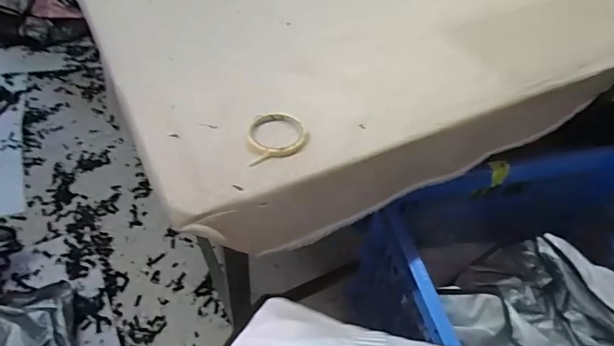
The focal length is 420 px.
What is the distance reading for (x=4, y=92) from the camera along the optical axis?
1.78 meters

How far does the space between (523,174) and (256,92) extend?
0.96 meters

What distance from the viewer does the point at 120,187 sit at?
1.50m

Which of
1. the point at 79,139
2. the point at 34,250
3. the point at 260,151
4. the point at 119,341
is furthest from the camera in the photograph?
the point at 79,139

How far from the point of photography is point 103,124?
1.75m

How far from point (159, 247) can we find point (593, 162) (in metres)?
1.37

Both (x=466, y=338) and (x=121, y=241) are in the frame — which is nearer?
(x=466, y=338)

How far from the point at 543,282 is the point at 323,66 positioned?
623 mm

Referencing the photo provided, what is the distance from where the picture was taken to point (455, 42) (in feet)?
2.97

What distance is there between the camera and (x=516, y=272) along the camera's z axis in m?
0.86

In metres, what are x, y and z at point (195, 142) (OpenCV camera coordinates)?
(-0.171, -0.048, 0.641)

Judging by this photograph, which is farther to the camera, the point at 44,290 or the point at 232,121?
the point at 44,290

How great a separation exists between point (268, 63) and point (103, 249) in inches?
34.44

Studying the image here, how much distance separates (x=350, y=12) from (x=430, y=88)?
0.25 m

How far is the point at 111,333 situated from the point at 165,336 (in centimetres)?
14.7

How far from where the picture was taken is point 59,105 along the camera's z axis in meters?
1.79

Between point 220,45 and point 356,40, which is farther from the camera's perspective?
point 356,40

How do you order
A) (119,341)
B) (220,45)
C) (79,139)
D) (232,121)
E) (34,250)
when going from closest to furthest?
1. (232,121)
2. (220,45)
3. (119,341)
4. (34,250)
5. (79,139)

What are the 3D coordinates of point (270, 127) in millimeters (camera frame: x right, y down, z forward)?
(-59, -72, 669)

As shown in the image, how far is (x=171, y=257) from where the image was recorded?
52.01 inches

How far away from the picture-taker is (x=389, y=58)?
0.90 metres

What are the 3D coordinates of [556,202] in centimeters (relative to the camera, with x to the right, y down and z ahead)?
(78.5, 9.3, 131.2)

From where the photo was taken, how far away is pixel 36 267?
4.146 ft
